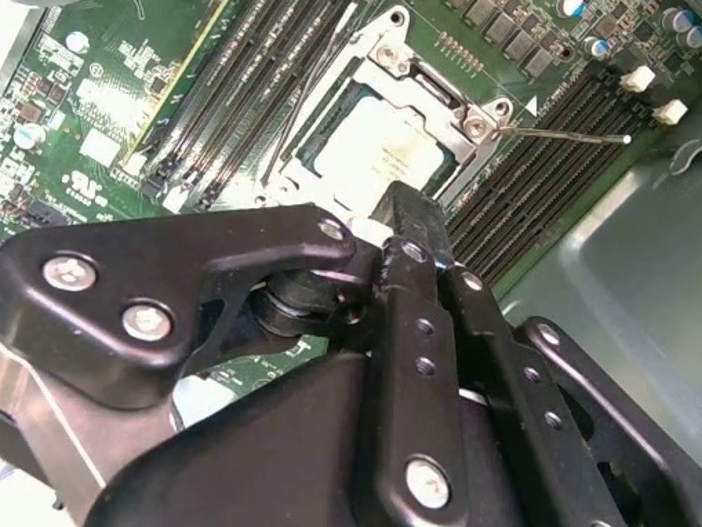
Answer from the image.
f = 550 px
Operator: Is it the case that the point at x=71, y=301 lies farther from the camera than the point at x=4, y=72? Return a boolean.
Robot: False
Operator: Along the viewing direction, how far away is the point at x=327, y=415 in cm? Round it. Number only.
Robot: 8
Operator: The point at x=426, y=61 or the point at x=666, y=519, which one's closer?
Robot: point at x=666, y=519
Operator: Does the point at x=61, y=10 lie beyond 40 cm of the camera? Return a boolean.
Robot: False
